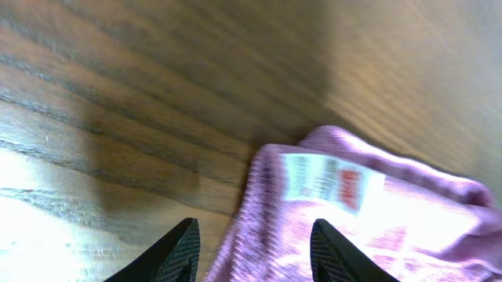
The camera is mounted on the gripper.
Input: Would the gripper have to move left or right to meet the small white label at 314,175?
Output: right
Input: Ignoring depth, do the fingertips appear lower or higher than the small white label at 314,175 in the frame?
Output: lower
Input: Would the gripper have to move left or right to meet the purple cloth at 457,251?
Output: right
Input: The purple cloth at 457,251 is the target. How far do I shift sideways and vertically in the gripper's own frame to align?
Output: 19.4 centimetres to the right, 12.6 centimetres down
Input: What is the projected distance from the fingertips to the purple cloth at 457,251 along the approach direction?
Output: ~9.8 centimetres
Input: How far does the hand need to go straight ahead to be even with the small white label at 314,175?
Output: ~4.1 centimetres
